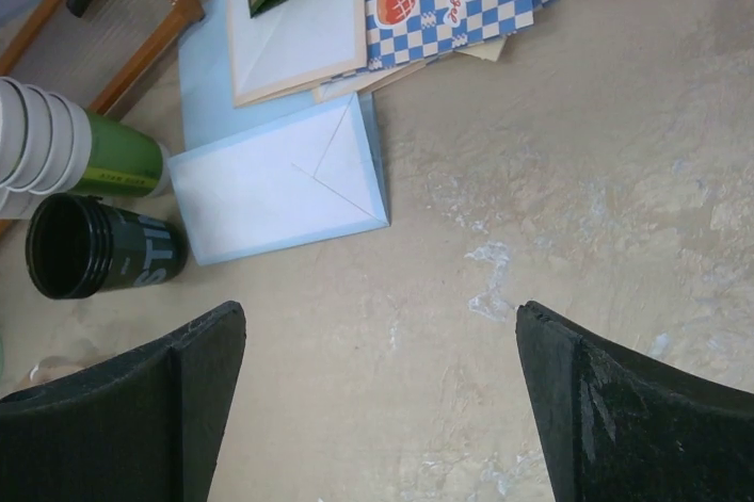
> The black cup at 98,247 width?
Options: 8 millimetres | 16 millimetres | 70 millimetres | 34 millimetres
70 millimetres
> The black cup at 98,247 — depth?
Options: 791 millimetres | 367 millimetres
367 millimetres
